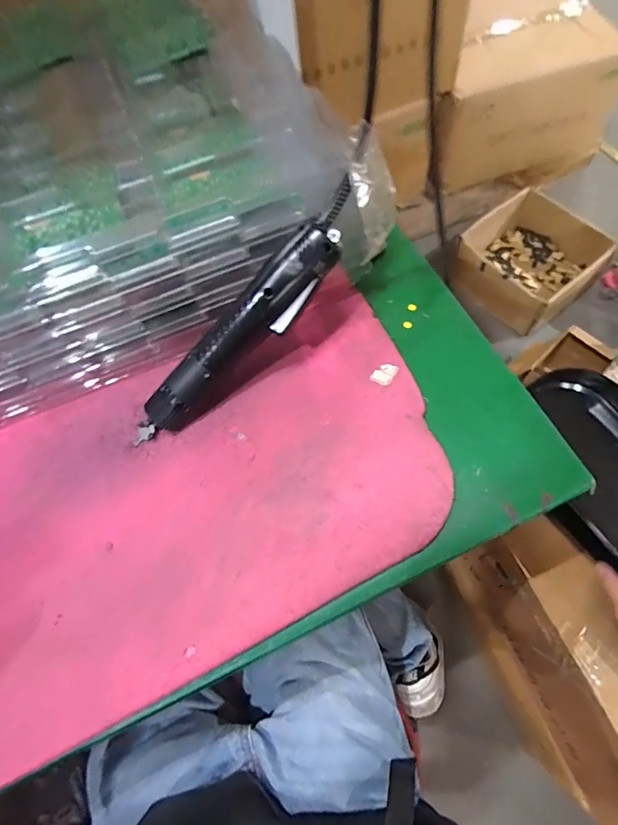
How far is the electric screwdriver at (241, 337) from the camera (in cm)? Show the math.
Edge pixels: (328, 225), (137, 444)
True size parallel to the image plane: about 22.4 cm
Size in the image = sqrt((328 - 137)^2 + (444 - 225)^2) = 291 px
Focal length: about 430 px
Depth = focal length * true size / size in the image = 430 * 22.4 / 291 = 33.1 cm
